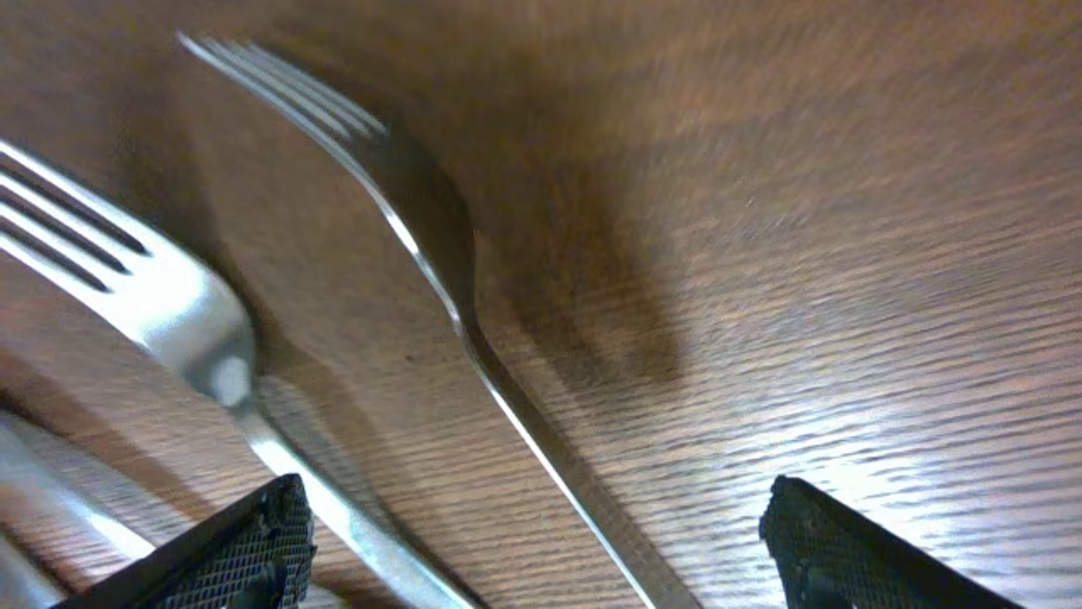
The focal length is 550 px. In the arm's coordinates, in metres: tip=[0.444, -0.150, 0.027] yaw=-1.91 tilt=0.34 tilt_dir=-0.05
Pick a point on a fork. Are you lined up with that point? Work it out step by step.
Fork: at (411, 188)
Where the gripper would land: (549, 439)
Error right in the image: about -0.030 m
Error up in the image: about 0.056 m
Image right, in the arm's axes = (cos(yaw), sin(yaw)) = (cos(-1.91), sin(-1.91)) = (-0.333, -0.943)
Image up, in the arm's axes = (-sin(yaw), cos(yaw)) = (0.943, -0.333)
Move = error right * image right + error up * image up = -0.030 * (-0.333, -0.943) + 0.056 * (0.943, -0.333) = (0.063, 0.010) m
New position = tip + move = (0.444, -0.150) + (0.063, 0.010) = (0.507, -0.140) m
Distance to move = sqrt(0.063^2 + 0.010^2) = 0.064 m
Lined up (within 0.02 m)? 0.064 >= 0.02, so no
